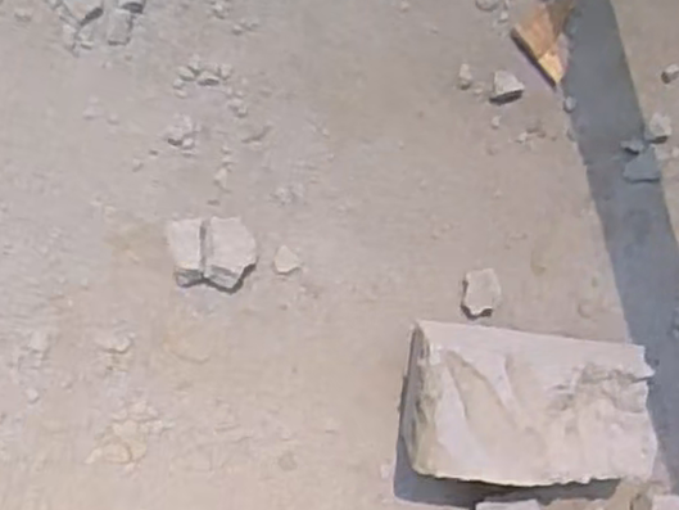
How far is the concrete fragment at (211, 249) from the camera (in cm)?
49.7
